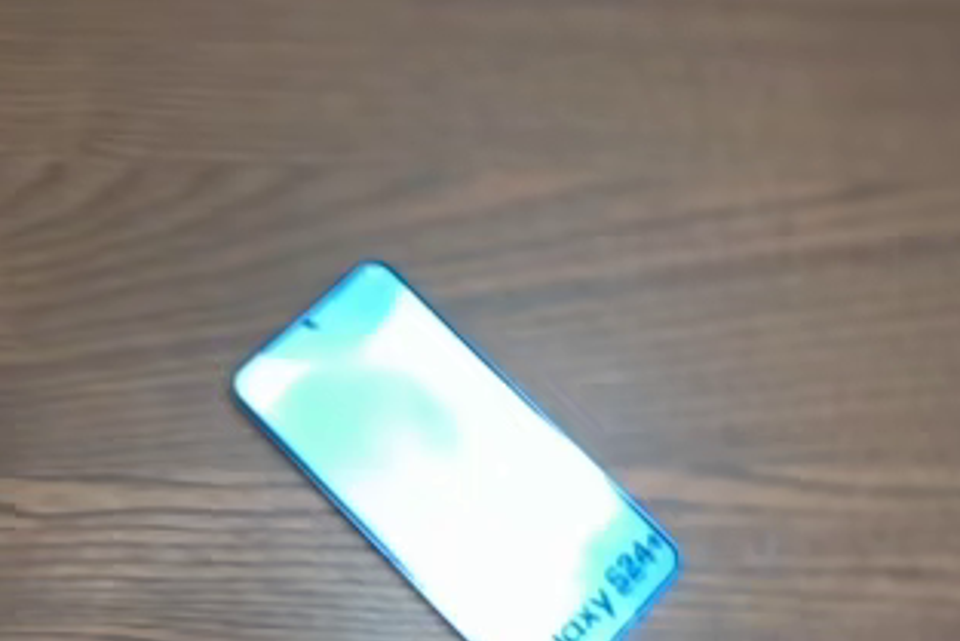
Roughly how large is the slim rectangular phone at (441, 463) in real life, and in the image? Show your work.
Physical span ≈ 15.6 cm
Opposite edges: (298, 320), (617, 639)
Span in the image = √((617 − 298)² + (639 − 320)²) = 451 px
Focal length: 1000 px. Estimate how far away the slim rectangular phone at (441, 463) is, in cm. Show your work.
Distance = focal length × physical span ÷ span in the image = 1000 × 15.6 ÷ 451 = 34.6 cm
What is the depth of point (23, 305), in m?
0.357
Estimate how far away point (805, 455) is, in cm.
37.3
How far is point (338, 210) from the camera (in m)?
0.382
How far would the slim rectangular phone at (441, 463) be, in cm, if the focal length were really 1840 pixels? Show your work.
Distance = focal length × physical span ÷ span in the image = 1840 × 15.6 ÷ 451 = 63.6 cm
